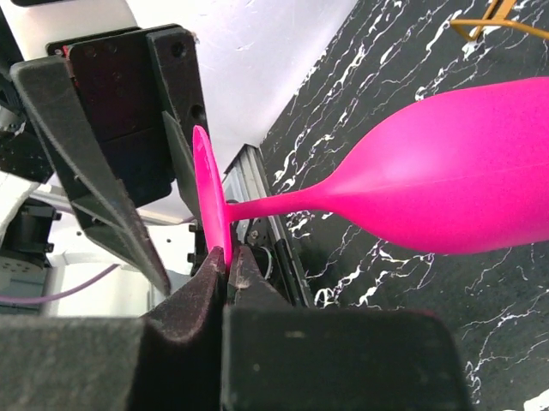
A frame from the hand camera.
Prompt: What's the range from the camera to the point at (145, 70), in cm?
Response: 18.6

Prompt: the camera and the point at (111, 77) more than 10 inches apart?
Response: no

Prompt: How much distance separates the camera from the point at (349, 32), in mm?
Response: 612

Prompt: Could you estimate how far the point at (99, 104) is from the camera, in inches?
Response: 7.1

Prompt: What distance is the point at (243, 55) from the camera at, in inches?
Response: 26.1

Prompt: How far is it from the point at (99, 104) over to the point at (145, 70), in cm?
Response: 2.9

